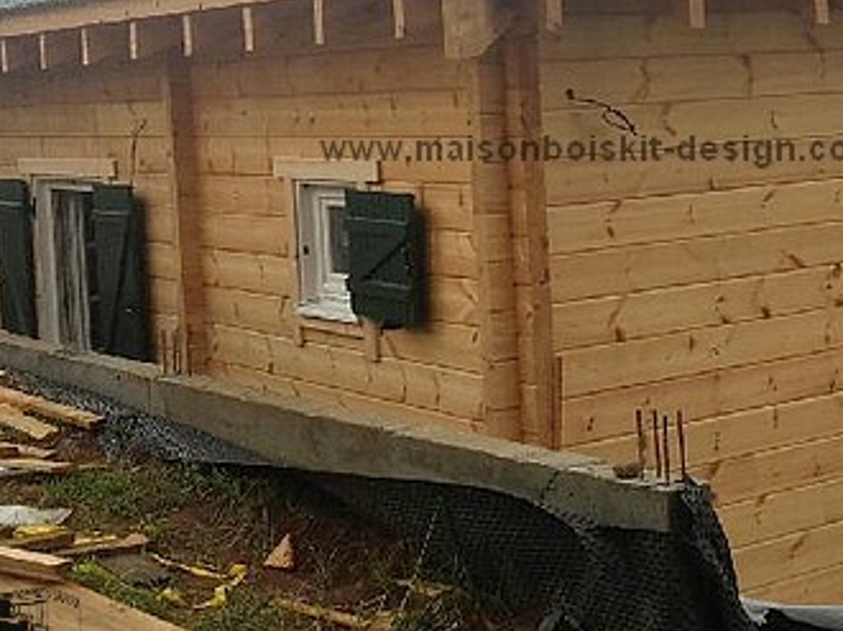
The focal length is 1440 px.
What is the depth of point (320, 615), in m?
4.945
